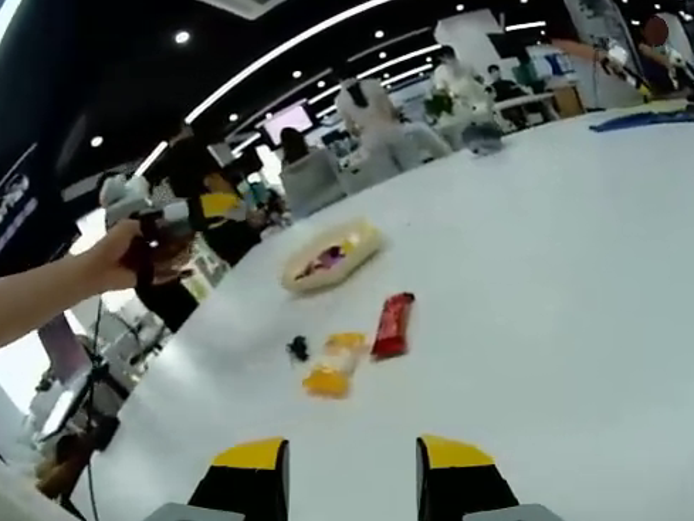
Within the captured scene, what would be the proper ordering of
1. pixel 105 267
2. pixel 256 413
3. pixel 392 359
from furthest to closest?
pixel 105 267 > pixel 256 413 > pixel 392 359

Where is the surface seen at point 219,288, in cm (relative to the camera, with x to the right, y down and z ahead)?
(-37.0, 7.4, 81.3)

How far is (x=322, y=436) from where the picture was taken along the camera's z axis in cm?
20.2

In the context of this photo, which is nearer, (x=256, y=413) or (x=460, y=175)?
(x=256, y=413)

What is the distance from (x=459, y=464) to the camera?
70 millimetres

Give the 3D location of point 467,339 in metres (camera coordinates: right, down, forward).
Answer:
(0.094, 0.060, 0.214)

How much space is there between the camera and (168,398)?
39.7cm

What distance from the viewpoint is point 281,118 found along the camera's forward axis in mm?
2802

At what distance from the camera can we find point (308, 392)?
255 mm

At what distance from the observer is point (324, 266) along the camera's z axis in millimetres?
468

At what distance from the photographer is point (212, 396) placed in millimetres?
333

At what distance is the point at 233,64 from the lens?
3.137 m

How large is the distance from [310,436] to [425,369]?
0.347 feet

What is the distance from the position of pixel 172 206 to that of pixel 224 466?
0.347 meters

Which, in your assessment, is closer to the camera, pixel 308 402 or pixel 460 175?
pixel 308 402

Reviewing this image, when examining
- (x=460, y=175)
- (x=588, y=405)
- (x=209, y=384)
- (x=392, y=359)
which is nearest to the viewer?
(x=588, y=405)

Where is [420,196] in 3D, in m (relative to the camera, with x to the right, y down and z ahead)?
(0.144, -0.128, 0.572)

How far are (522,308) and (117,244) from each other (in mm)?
438

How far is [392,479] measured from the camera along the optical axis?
145 mm

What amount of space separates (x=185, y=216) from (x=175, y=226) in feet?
0.063

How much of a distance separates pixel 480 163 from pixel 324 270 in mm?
411

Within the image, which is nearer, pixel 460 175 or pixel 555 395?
pixel 555 395

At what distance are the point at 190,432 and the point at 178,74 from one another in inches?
156.47
